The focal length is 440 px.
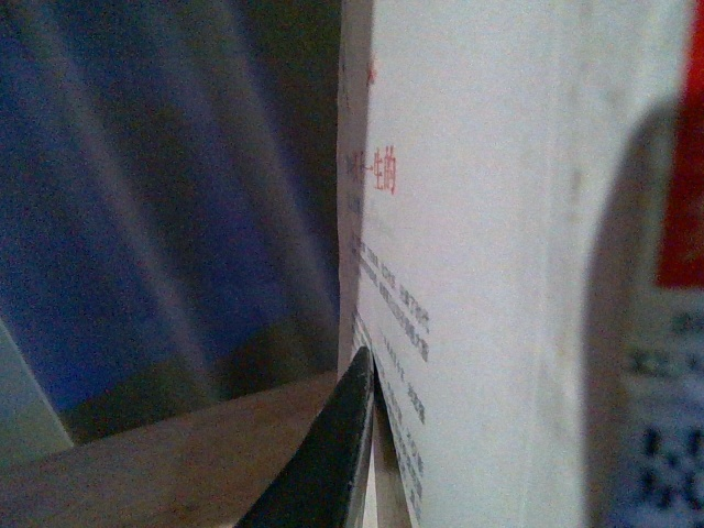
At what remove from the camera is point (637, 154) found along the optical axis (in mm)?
41

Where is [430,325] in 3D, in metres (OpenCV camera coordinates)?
(0.013, 0.009, 0.071)

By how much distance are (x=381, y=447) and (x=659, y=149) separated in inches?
3.05

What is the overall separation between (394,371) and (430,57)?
2.22 inches

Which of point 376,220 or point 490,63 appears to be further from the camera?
point 376,220

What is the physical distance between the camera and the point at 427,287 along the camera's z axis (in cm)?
7.3

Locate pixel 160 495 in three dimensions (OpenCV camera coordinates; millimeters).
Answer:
(-127, 149, 288)

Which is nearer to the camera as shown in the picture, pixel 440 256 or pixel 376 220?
pixel 440 256

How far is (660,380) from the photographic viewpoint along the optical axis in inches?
1.70

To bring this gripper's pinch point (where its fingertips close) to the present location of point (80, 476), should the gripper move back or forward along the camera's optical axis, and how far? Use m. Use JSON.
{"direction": "forward", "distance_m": 0.240}

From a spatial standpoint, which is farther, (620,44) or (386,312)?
(386,312)

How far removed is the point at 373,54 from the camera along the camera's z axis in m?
0.094

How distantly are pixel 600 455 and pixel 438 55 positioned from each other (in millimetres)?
58

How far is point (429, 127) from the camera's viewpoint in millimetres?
70

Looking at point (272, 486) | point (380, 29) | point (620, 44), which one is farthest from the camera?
point (380, 29)

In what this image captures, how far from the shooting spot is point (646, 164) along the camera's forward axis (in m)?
0.041

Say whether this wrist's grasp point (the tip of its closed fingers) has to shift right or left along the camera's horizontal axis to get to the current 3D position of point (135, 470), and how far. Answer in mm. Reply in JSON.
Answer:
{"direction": "left", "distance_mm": 171}

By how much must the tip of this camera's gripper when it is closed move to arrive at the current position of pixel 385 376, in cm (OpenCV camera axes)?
(-0.2, 0.1, -1.0)

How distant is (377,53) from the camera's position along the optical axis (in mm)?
92

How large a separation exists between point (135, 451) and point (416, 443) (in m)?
0.357

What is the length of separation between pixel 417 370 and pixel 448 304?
0.016 meters

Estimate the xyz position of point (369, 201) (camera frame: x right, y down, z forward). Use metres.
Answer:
(0.004, -0.016, 0.103)

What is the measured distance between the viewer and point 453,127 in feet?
0.209

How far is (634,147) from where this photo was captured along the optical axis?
41 millimetres

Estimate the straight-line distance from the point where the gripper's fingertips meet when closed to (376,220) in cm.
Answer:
3.3

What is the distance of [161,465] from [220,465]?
0.057 m

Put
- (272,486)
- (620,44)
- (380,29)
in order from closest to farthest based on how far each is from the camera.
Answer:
1. (620,44)
2. (272,486)
3. (380,29)
